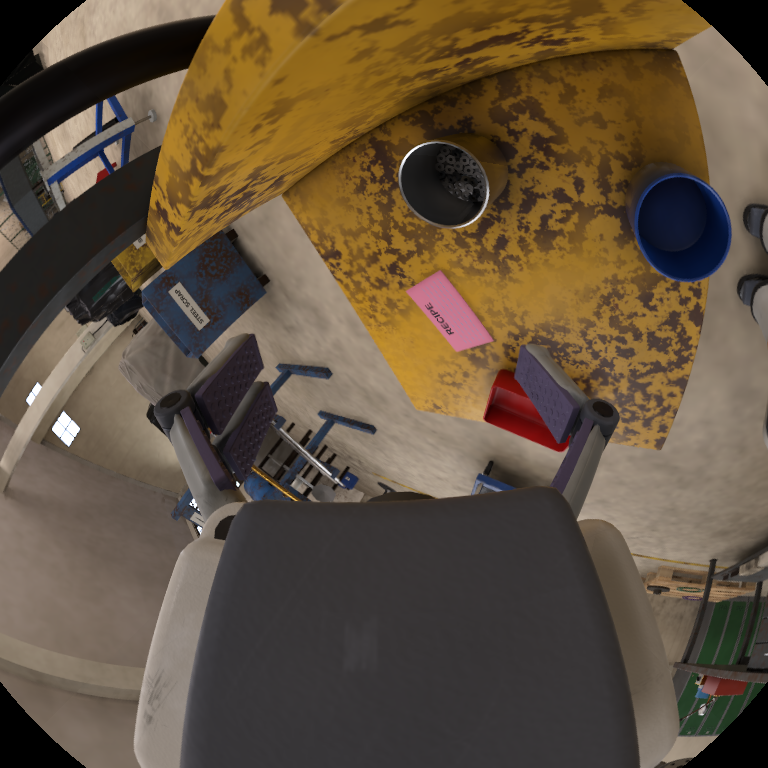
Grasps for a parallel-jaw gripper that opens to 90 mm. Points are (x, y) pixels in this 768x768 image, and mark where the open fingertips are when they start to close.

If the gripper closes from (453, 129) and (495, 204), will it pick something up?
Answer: Yes

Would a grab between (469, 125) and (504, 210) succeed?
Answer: Yes

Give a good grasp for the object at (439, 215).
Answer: [[444, 133], [493, 204]]

